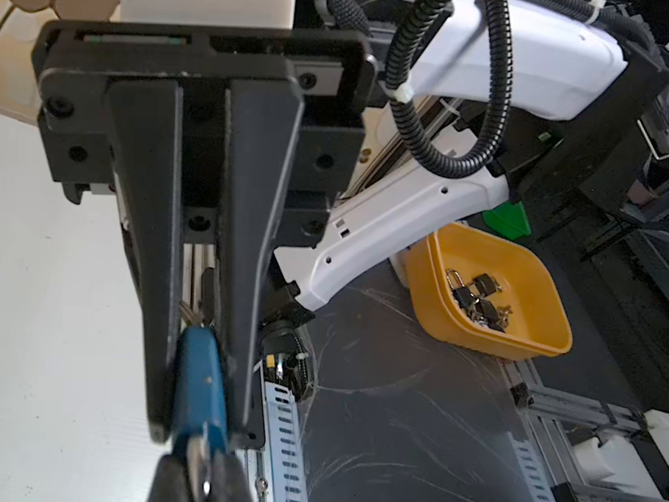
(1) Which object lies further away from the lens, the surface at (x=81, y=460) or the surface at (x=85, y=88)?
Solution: the surface at (x=81, y=460)
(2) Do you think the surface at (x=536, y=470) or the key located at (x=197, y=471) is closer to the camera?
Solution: the key located at (x=197, y=471)
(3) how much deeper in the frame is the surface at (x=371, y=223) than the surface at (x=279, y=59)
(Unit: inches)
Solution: 12.7 inches
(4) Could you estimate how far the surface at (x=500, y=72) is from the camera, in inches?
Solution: 11.0 inches
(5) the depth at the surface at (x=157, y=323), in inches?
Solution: 4.1 inches
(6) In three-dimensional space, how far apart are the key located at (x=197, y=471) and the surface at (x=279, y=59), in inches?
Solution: 3.8 inches
